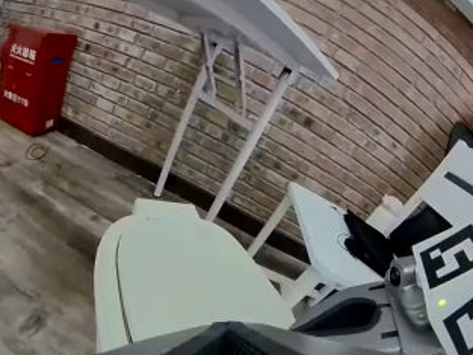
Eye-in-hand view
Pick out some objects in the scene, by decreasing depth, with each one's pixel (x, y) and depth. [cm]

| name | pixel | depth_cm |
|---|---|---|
| black bag | [367, 245] | 46.7 |
| cream plastic chair | [160, 268] | 26.6 |

